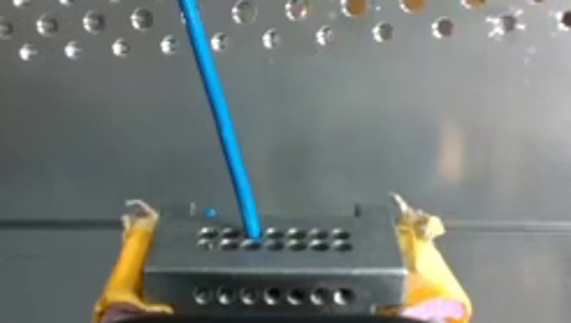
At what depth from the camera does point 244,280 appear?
109 mm

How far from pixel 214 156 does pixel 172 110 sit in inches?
1.00

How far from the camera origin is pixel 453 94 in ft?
0.82

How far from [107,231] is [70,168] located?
0.103ft

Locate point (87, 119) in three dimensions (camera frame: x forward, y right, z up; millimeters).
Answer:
(291, -82, 17)

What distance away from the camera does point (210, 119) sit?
272 millimetres

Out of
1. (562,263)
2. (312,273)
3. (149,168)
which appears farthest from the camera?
(149,168)

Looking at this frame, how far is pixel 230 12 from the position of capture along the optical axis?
0.876 feet

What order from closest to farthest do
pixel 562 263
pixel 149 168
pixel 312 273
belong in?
1. pixel 312 273
2. pixel 562 263
3. pixel 149 168

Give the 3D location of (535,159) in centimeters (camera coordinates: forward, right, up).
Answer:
(24.7, 8.7, 0.1)

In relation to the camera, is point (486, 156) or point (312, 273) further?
point (486, 156)

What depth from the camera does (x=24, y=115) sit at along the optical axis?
299 millimetres

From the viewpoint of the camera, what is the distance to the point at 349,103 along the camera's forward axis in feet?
0.85

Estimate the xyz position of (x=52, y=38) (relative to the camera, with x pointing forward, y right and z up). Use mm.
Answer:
(291, -96, 50)

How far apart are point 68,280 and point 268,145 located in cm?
10.7

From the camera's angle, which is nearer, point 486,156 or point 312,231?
point 312,231

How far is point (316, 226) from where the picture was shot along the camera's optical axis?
0.12 meters

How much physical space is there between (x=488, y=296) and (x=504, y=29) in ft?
0.31

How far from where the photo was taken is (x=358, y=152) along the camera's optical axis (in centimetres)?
26.1

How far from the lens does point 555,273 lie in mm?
249

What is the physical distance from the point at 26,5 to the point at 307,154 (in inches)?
5.24

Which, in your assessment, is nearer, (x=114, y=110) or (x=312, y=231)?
(x=312, y=231)

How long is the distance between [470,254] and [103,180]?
0.15 m
